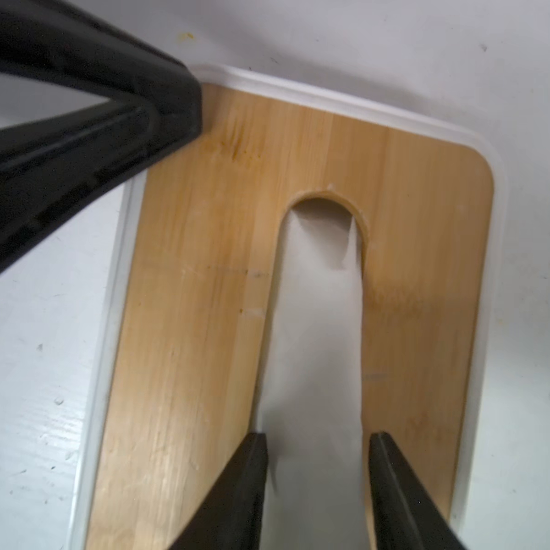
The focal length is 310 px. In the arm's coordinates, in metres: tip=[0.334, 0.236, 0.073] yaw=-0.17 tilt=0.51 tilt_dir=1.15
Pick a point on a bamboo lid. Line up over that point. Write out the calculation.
Bamboo lid: at (196, 285)
Spot straight below the gripper: (298, 382)
Gap right in the picture ≈ -0.037 m
Gap up in the picture ≈ 0.046 m
Picture right, in the arm's axes = (cos(yaw), sin(yaw)) = (cos(-0.17), sin(-0.17)) = (0.986, -0.169)
Picture up, in the arm's axes = (-sin(yaw), cos(yaw)) = (0.169, 0.986)
Move = gap right × picture right + gap up × picture up = -0.037 × (0.986, -0.169) + 0.046 × (0.169, 0.986) = (-0.029, 0.052) m
Goal = tip + move = (0.334, 0.236) + (-0.029, 0.052) = (0.305, 0.288) m
Length of the move = √((-0.029)² + 0.052²) = 0.060 m
Lined up already (within 0.02 m)? 0.060 ≥ 0.02, so no
